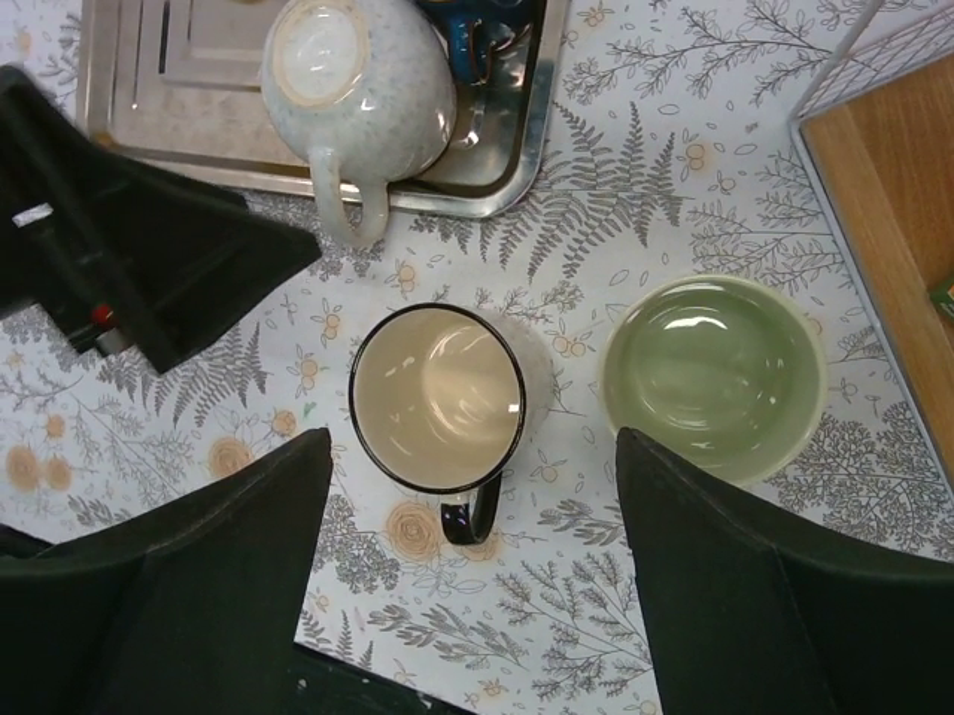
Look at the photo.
Operator: If you nudge a selection box from the dark handle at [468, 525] to the pale green mug on this image using arrow keys, do you press right or left?
Robot: right
Operator: Rotating the image by a full turn, which half holds the pale green mug, right or left?
Robot: right
Operator: What sign is the metal tray at [167, 96]'s horizontal offset from centre if leftward counts as positive, negative or positive?
Robot: positive
Operator: If you pan a magnifier downward starting at the photo's top edge, which of the pale green mug or the dark handle does it pass over first?
Robot: the pale green mug
